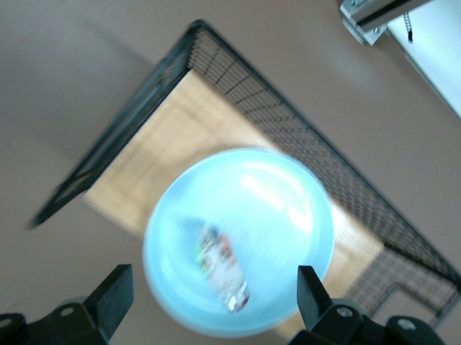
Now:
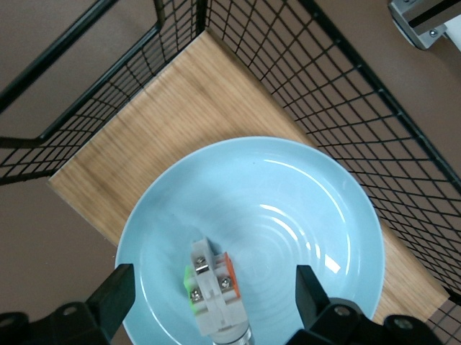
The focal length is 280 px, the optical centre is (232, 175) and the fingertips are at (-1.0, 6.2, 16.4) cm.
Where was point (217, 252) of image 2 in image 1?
[217, 233]
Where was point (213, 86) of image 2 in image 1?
[201, 112]
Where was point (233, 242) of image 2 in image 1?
[227, 223]
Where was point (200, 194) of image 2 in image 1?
[200, 193]
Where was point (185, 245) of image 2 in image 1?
[193, 230]
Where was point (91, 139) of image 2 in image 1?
[115, 160]
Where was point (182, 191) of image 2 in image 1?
[187, 192]
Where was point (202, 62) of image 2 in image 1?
[190, 95]
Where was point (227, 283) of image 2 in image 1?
[226, 254]
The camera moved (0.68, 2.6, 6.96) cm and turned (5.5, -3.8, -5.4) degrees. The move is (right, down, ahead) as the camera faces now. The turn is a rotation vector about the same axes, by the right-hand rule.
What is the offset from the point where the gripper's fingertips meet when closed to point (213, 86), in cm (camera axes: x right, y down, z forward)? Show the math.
In image 1: (201, 112)
Lens distortion: small
With the camera's turn undone = (201, 112) rotated by (-5.5, 3.8, 5.4) degrees = (225, 138)
Shift in y = 138 - 86 = 52 px
Pixels from centre = 138 - 175 = -37 px
Depth = (focal length * move down - pixels from centre * move ahead) / shift = (280 * 2.6 - (-37) * 6.96) / 52 = (728 - (-257.52)) / 52 = 985.52 / 52 = 19.0 cm
Right of the camera = (x - centre x) * depth / focal length = (213 - 232) * 19.0 / 280 = -1.3 cm
Down from the camera = (y - centre y) * depth / focal length = (86 - 175) * 19.0 / 280 = -6.0 cm
From the fingertips = (right, down, depth) - fingertips = (-1.3, -6.0, 19.0) - (-1.0, 6.2, 16.4) = (-0.3, -12.2, 2.6) cm
Is that point where the fingertips would close? no
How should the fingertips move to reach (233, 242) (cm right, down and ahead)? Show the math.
In image 1: (227, 223)
Lens distortion: small
With the camera's turn undone = (227, 223) rotated by (-5.5, 3.8, 5.4) degrees = (240, 251)
Shift in y = 251 - 242 = 9 px, too small to triangulate
Estimated depth ≈ 19.9 cm
Right of the camera = (x - centre x) * depth / focal length = (233 - 232) * 19.9 / 280 = 0.1 cm
Down from the camera = (y - centre y) * depth / focal length = (242 - 175) * 19.9 / 280 = 4.8 cm
From the fingertips = (right, down, depth) - fingertips = (0.1, 4.8, 19.9) - (-1.0, 6.2, 16.4) = (1.1, -1.4, 3.5) cm
Is that point where the fingertips would close? no
